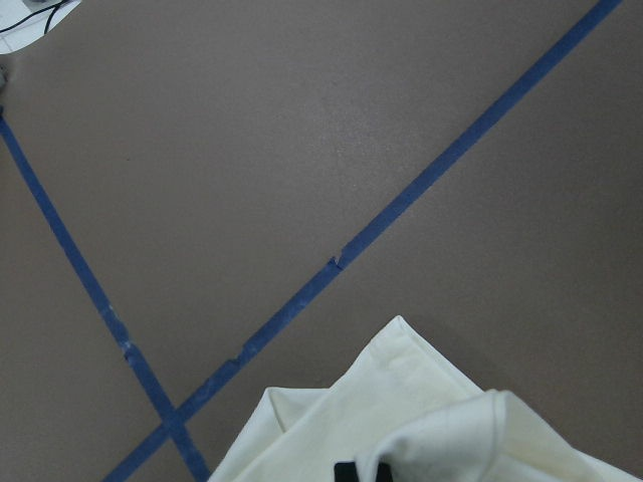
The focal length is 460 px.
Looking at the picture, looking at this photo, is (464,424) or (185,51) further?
(185,51)

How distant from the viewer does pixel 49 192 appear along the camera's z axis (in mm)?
372

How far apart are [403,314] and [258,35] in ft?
0.82

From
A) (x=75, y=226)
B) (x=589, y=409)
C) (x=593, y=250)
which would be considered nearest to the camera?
(x=589, y=409)

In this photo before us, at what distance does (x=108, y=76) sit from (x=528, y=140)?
34.7 cm

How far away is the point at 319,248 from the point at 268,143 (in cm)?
9.2

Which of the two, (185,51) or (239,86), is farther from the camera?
(185,51)

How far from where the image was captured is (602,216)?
234 millimetres

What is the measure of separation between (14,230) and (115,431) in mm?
196

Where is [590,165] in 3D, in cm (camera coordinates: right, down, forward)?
(14.1, -3.9, 24.5)

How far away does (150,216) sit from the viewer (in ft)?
1.08

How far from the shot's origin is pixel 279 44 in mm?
353

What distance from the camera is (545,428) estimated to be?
18.9 cm

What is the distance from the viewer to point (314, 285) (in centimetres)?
26.8

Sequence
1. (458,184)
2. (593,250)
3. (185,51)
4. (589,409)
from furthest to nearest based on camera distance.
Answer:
(185,51)
(458,184)
(593,250)
(589,409)

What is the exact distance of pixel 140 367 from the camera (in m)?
0.28

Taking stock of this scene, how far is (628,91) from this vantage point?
0.25 m

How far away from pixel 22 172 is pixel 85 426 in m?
0.23

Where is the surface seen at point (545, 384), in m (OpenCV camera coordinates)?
(0.102, 0.066, 0.213)

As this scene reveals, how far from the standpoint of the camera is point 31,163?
39.4 centimetres

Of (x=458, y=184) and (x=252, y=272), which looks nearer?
(x=458, y=184)

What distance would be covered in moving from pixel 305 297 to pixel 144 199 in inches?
6.00

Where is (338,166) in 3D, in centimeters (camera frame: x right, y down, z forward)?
(1.0, -4.7, 29.5)
